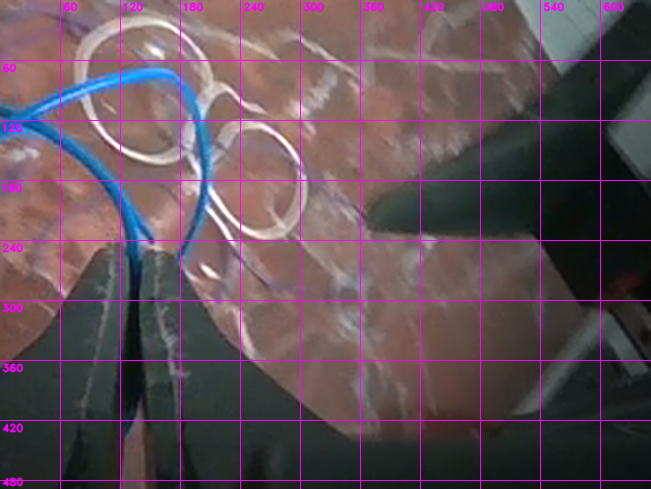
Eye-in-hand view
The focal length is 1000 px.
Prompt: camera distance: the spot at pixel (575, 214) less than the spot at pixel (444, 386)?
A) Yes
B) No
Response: A

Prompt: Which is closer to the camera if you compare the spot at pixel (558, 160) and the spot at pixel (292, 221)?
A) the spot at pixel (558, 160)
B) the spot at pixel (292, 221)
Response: A

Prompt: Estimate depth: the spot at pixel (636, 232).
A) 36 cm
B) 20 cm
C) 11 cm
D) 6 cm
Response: A

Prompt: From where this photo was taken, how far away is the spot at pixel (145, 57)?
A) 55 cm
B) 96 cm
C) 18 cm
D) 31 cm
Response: A

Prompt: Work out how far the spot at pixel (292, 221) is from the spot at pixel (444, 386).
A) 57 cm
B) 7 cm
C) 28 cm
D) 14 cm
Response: D

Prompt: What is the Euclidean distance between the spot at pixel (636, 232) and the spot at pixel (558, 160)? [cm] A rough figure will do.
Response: 4 cm

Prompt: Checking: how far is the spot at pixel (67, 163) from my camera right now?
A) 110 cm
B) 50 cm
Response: B

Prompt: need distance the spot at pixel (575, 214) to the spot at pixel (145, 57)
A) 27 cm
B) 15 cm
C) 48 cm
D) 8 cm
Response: A

